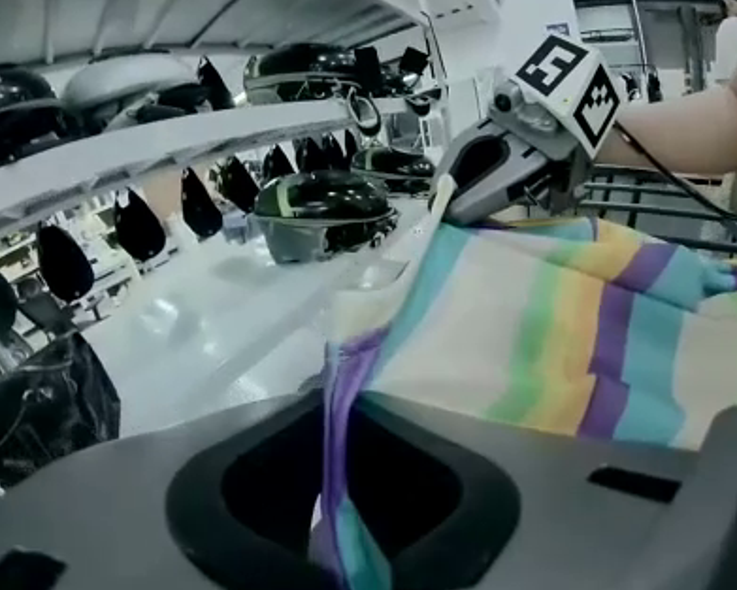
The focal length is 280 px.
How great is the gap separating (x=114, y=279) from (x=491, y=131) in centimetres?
416.4

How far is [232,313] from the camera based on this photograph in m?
0.660

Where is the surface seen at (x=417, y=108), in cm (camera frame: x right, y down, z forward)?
(20.3, -68.9, 93.3)

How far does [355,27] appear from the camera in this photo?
975 millimetres

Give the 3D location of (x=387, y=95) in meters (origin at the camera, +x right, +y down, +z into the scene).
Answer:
(0.093, -0.761, 0.939)

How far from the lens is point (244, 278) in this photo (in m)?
0.827

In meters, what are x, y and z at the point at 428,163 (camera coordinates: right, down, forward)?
(0.304, -0.625, 1.281)

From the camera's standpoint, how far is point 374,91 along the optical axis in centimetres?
72.1

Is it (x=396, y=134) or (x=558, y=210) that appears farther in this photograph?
(x=396, y=134)

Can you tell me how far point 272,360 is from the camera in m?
0.522

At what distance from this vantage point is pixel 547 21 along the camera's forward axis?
2.661 m

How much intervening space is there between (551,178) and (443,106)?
4.577ft

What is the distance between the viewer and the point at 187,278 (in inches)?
35.67

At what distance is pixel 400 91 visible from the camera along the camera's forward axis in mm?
964

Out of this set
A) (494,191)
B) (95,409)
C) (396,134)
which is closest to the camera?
(494,191)

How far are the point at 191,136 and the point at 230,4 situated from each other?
666 millimetres

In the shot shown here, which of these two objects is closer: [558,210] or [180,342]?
[558,210]

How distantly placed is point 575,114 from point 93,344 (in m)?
1.073

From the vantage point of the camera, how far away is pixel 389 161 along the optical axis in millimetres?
1282

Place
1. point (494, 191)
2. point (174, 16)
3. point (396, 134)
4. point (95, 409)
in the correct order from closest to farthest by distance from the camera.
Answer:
1. point (494, 191)
2. point (95, 409)
3. point (174, 16)
4. point (396, 134)

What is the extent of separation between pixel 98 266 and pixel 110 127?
3.686 meters

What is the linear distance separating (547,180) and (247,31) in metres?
1.218

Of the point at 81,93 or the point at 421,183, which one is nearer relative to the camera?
the point at 81,93
